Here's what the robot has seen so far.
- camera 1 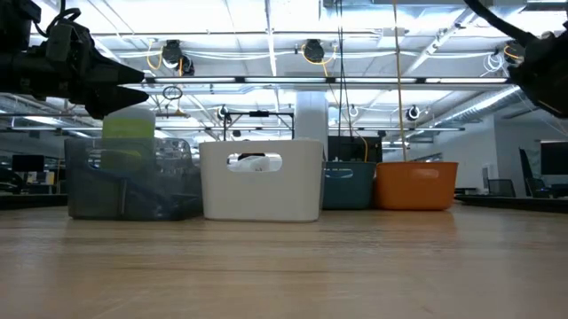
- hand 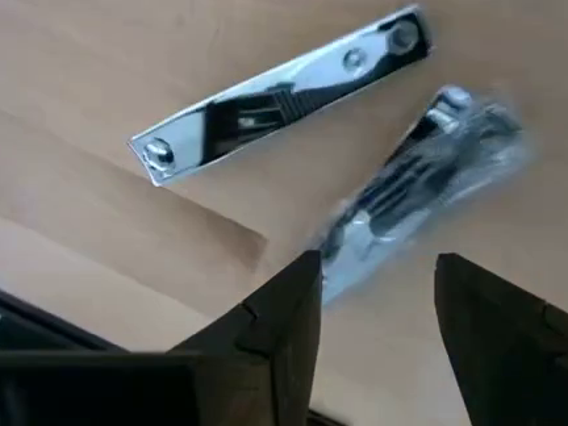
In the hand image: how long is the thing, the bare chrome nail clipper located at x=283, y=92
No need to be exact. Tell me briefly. It's 8 cm long.
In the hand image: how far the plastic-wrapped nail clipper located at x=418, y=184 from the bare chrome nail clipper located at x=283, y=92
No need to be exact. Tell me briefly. About 4 cm, straight-line.
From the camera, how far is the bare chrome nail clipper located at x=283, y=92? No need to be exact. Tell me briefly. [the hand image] Roughly 10 cm from the viewpoint.
